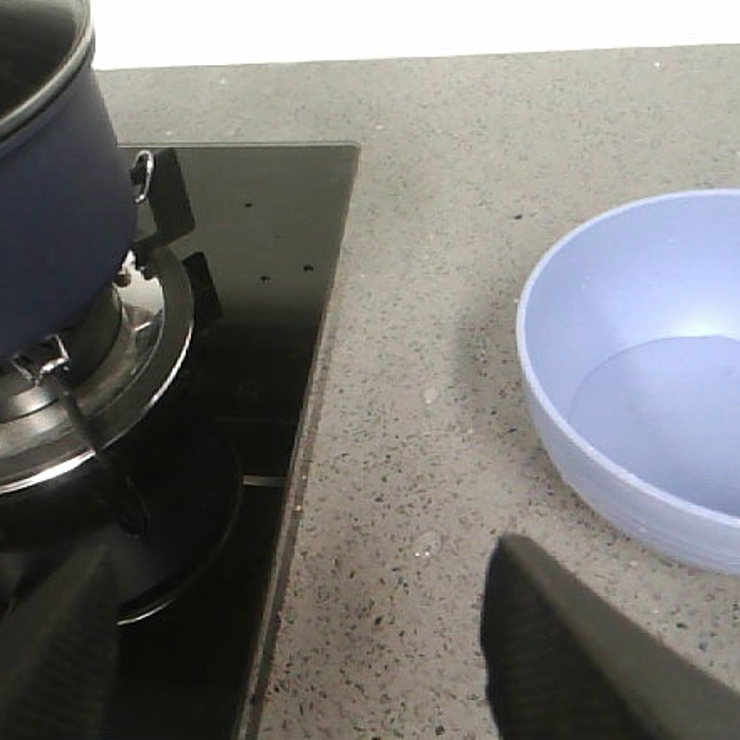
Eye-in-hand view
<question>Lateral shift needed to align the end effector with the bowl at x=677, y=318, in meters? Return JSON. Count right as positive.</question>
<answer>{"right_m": 0.156}</answer>
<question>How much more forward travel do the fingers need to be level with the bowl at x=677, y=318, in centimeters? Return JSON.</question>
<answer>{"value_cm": 22.8}</answer>
